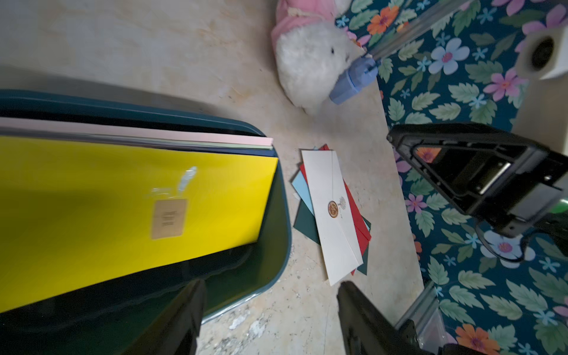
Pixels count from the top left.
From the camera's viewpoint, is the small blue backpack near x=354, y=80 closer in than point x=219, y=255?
No.
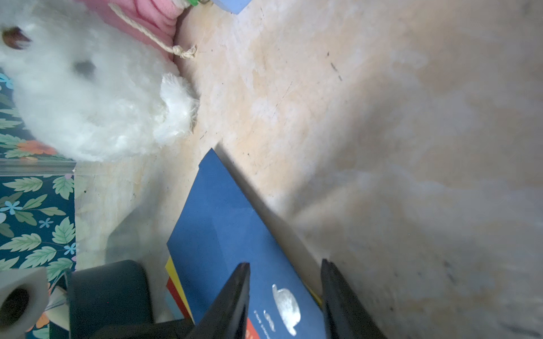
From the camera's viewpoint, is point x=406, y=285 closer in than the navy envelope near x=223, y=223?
Yes.
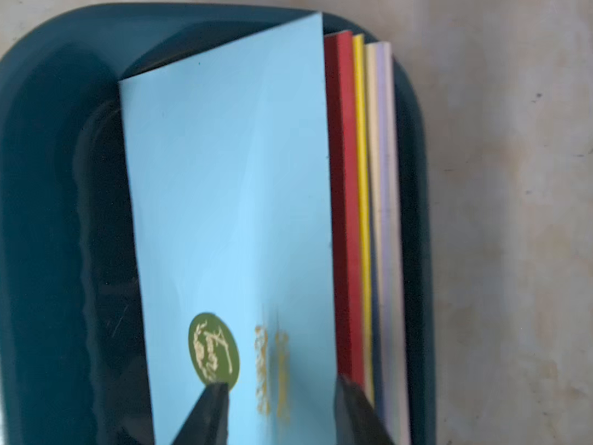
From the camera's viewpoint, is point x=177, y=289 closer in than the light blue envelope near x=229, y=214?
No.
